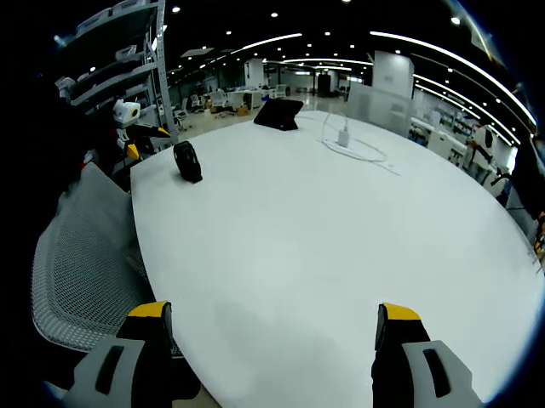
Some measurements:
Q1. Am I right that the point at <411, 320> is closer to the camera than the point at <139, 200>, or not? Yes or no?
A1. yes

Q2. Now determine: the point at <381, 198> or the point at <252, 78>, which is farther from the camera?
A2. Probably the point at <252, 78>.

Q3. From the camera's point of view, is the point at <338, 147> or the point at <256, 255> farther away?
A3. The more distant is the point at <338, 147>.

